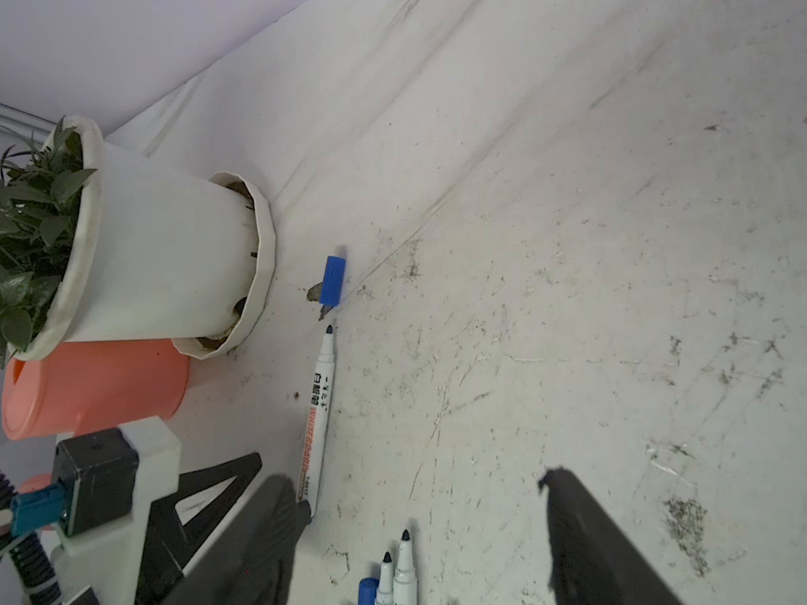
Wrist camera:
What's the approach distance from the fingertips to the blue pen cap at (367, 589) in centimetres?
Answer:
8.5 cm
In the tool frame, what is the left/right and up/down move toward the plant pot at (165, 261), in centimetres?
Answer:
18.3 cm left, 6.1 cm down
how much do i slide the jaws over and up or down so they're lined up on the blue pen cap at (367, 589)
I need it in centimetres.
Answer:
2.9 cm left, 19.9 cm down
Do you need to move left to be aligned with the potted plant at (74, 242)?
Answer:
yep
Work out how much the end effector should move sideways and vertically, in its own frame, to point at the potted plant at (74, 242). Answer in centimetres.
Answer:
20.9 cm left, 2.8 cm down
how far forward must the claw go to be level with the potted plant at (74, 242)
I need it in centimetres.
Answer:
17.4 cm
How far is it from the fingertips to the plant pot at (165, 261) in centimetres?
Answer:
28.8 cm
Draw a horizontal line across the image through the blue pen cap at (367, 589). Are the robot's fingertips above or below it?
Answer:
above
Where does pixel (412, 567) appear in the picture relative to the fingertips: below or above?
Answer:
below
